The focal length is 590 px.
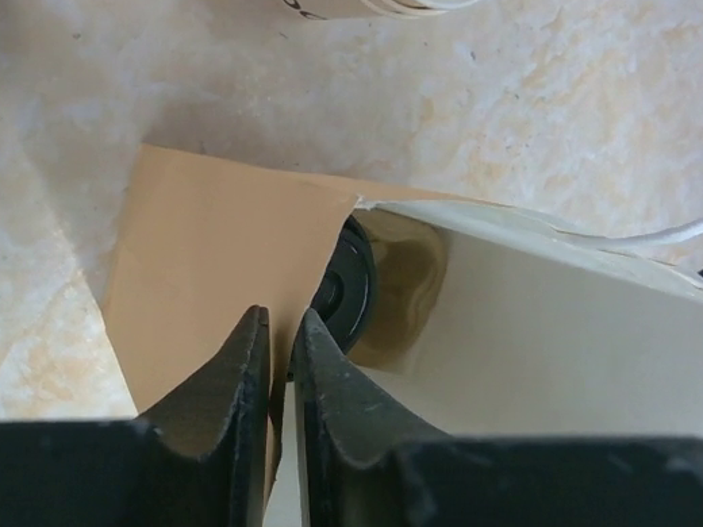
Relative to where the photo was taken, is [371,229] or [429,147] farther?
[429,147]

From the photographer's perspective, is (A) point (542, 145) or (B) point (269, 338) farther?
(A) point (542, 145)

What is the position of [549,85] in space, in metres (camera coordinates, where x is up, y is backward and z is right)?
(0.148, -0.501, 0.162)

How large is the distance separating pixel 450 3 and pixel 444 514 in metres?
0.272

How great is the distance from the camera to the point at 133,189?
0.341 meters

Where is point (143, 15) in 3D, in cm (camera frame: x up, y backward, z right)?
(14.8, -33.0, -12.3)

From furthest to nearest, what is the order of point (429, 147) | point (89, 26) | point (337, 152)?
point (429, 147) → point (337, 152) → point (89, 26)

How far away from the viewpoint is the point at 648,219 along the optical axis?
23.87 inches

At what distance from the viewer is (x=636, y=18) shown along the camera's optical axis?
53.2cm

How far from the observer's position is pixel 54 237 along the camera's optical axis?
0.334m

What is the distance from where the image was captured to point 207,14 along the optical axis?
0.348m

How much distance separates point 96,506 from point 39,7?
35.1cm

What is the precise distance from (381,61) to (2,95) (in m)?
0.250

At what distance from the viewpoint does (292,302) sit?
0.142 m

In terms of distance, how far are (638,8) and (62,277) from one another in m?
0.520

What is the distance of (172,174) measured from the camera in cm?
27.4

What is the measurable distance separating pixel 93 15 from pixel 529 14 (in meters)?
0.331

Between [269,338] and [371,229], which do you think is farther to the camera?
[371,229]

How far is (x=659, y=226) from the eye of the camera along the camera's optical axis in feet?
2.029

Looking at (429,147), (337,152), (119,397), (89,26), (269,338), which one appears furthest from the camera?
(429,147)

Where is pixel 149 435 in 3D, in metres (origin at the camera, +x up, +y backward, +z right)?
(-0.010, -0.033, -0.012)

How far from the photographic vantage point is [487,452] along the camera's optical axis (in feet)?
0.112
